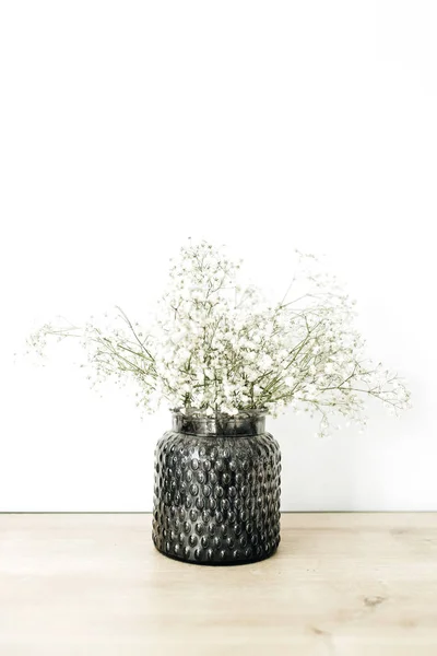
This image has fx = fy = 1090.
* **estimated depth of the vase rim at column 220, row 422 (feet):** 4
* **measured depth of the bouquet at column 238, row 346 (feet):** 4
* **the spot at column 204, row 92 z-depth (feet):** 5
